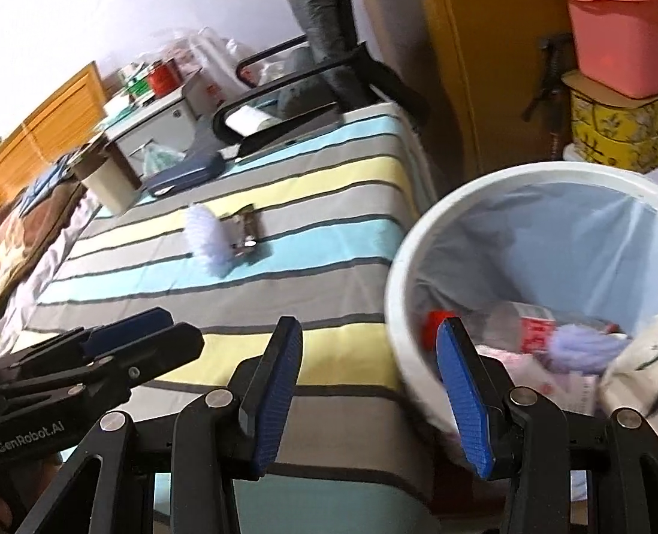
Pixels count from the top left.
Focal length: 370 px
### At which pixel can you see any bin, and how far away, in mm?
555,181, 263 mm

